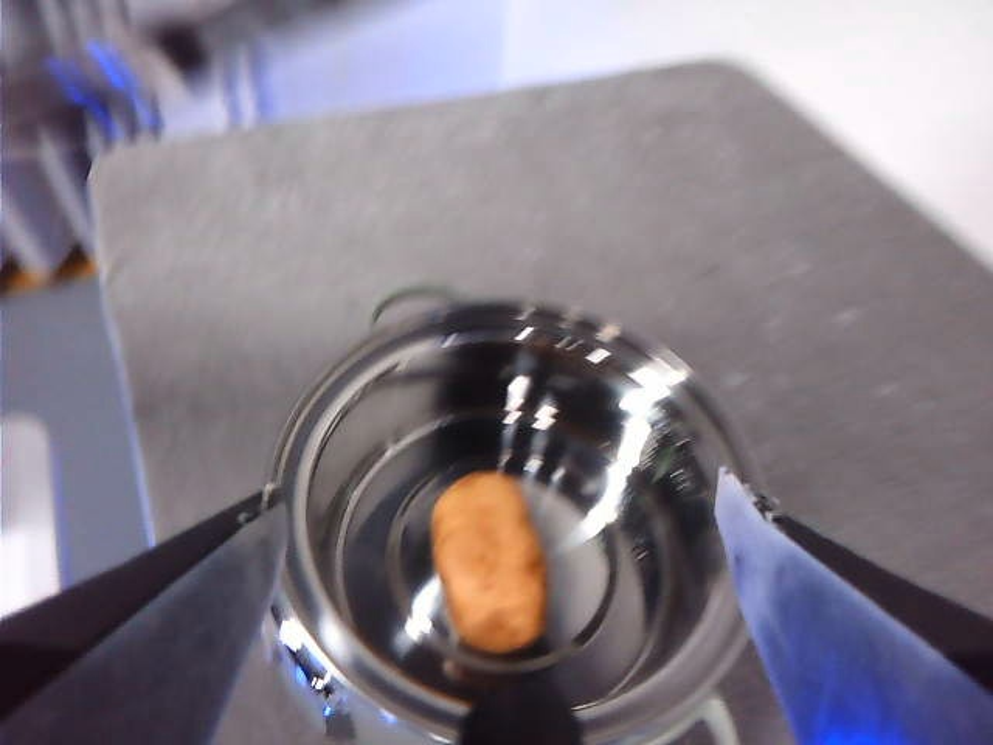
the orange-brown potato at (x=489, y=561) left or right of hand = left
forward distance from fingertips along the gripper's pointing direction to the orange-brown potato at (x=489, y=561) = 20.8 centimeters
